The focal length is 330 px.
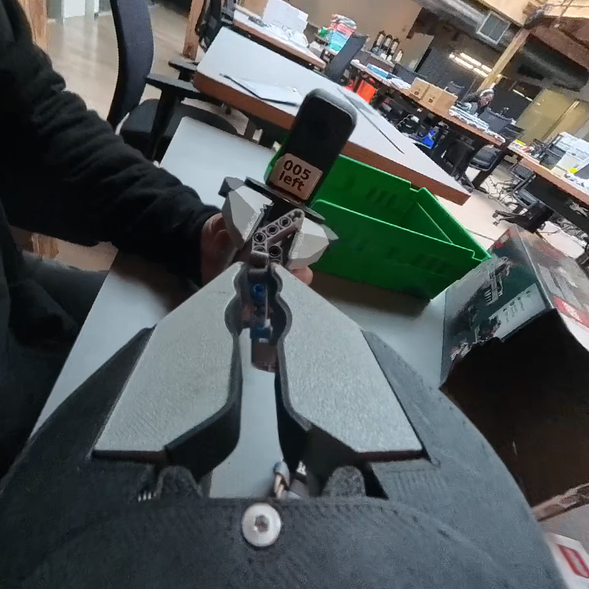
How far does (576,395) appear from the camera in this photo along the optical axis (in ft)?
1.160

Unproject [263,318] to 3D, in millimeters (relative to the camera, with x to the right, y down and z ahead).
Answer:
(-15, 10, 141)

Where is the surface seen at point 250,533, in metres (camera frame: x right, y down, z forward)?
(-0.007, 0.037, 0.050)

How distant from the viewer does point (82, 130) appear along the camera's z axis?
11.78 inches

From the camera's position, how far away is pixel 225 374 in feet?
0.259

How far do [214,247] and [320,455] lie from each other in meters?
0.229

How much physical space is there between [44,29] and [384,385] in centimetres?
109.3

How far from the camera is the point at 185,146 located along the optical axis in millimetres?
582

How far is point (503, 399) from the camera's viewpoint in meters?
0.436

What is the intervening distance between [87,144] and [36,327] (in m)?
0.178

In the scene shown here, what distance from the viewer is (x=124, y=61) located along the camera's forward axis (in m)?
0.948

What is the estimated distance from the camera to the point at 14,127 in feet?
0.869

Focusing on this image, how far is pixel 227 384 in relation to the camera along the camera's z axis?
76 millimetres

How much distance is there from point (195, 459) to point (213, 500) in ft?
0.054

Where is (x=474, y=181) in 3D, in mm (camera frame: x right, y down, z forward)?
(2413, -1546, 4893)

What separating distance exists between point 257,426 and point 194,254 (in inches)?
6.81

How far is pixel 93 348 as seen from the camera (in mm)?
242
